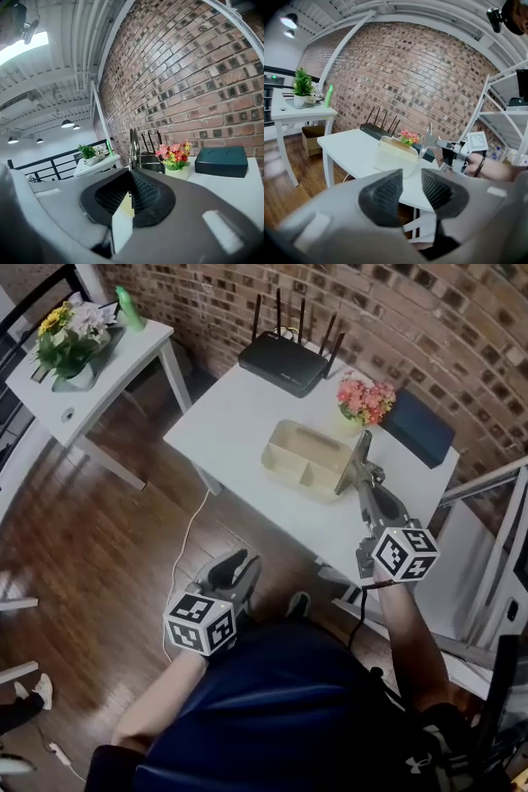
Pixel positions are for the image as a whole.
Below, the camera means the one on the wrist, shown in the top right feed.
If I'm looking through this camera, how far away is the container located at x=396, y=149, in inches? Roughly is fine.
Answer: 15
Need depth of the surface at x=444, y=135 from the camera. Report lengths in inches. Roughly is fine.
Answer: 28
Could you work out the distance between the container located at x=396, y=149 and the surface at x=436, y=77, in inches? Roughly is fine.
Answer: 32
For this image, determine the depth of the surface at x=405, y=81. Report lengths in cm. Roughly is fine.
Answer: 72
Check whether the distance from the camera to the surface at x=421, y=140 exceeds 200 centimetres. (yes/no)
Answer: No
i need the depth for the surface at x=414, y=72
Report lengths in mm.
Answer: 679
